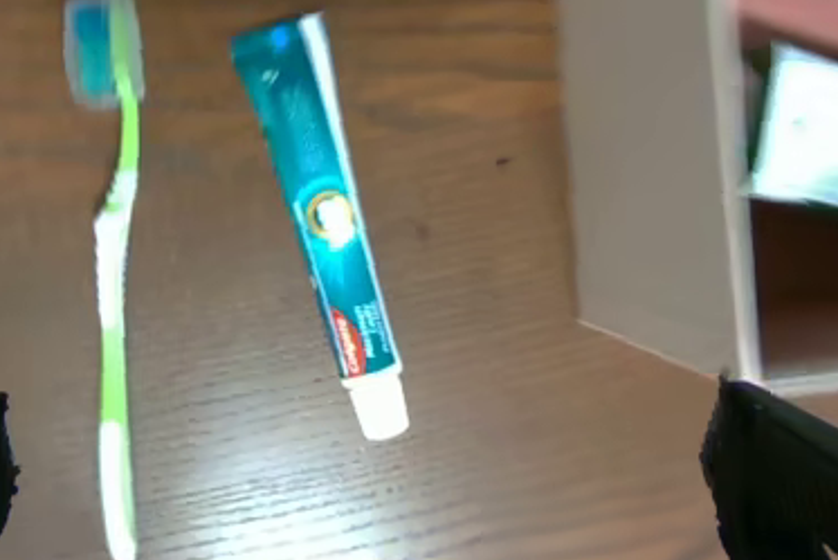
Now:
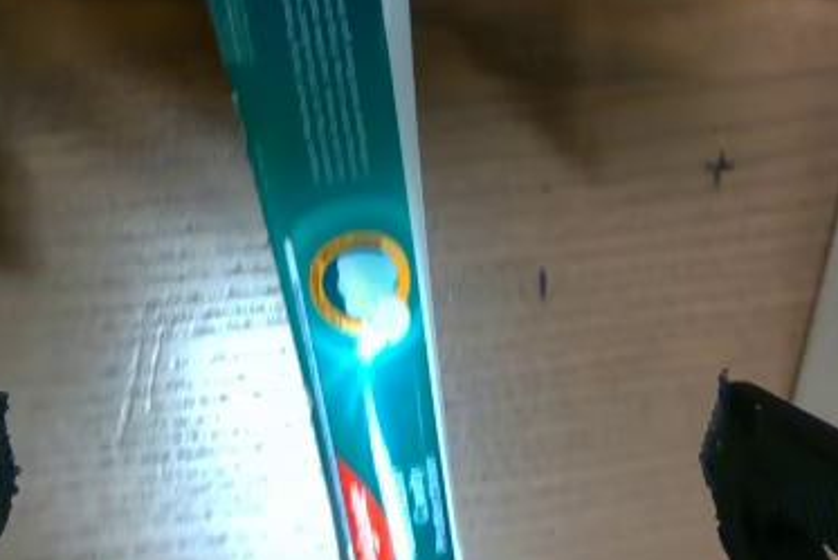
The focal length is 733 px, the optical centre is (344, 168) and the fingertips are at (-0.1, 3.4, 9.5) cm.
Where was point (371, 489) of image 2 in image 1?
[348, 319]
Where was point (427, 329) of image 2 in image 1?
[362, 235]
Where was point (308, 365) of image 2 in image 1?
[310, 259]
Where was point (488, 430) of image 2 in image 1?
[411, 315]
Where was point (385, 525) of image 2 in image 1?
[356, 337]
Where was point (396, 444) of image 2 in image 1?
[355, 293]
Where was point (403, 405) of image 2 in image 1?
[356, 274]
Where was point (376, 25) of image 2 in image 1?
[321, 108]
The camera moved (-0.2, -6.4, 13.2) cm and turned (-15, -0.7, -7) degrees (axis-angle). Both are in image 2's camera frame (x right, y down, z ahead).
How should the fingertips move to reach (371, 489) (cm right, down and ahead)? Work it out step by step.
In image 1: (348, 319)
Lens distortion: small
Without the rotation = (348, 319) rotated by (15, 0.7, 7) degrees = (350, 125)
Parallax in y = 125 - 489 = -364 px
Pixels from centre = 125 - 168 = -43 px
Depth = (focal length * move down - pixels from centre * move ahead) / parallax = (733 * (-6.4) - (-43) * 13.2) / (-364) = (-4691.2 - (-567.6)) / (-364) = -4123.6 / (-364) = 11.3 cm
Right of the camera = (x - centre x) * depth / focal length = (371 - 344) * 11.3 / 733 = 0.4 cm
Down from the camera = (y - centre y) * depth / focal length = (489 - 168) * 11.3 / 733 = 4.9 cm
From the fingertips = (right, down, depth) - fingertips = (0.4, 4.9, 11.3) - (-0.1, 3.4, 9.5) = (0.5, 1.5, 1.8) cm
Between the fingers? no
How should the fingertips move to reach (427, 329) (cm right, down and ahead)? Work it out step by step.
In image 1: (362, 235)
Lens distortion: small
Without the rotation = (362, 235) rotated by (15, 0.7, 7) degrees = (375, 44)
Parallax in y = 44 - 329 = -285 px
Pixels from centre = 44 - 168 = -124 px
Depth = (focal length * move down - pixels from centre * move ahead) / parallax = (733 * (-6.4) - (-124) * 13.2) / (-285) = (-4691.2 - (-1636.8)) / (-285) = -3054.4 / (-285) = 10.7 cm
Right of the camera = (x - centre x) * depth / focal length = (427 - 344) * 10.7 / 733 = 1.2 cm
Down from the camera = (y - centre y) * depth / focal length = (329 - 168) * 10.7 / 733 = 2.4 cm
From the fingertips = (right, down, depth) - fingertips = (1.2, 2.4, 10.7) - (-0.1, 3.4, 9.5) = (1.3, -1.0, 1.2) cm
Between the fingers? no
